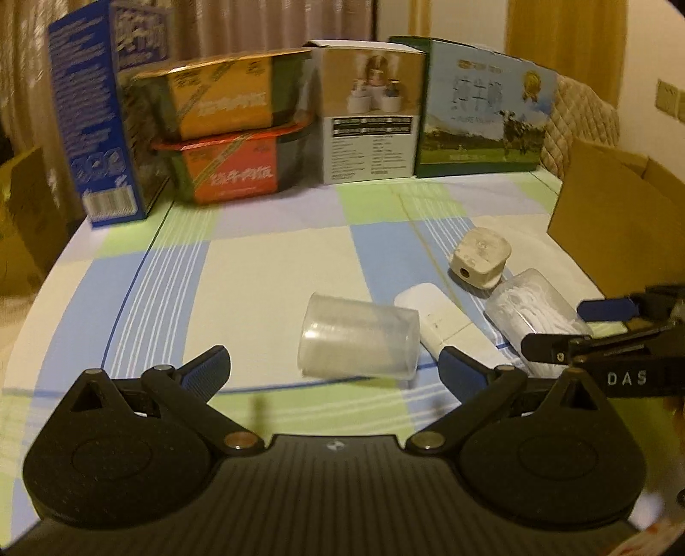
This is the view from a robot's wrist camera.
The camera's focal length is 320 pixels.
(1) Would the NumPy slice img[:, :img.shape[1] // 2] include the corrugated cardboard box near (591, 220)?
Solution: No.
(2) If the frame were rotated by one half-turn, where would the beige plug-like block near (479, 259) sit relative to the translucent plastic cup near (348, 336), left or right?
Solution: Left.
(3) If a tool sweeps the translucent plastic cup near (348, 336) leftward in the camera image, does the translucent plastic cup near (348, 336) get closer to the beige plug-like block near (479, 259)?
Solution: No.
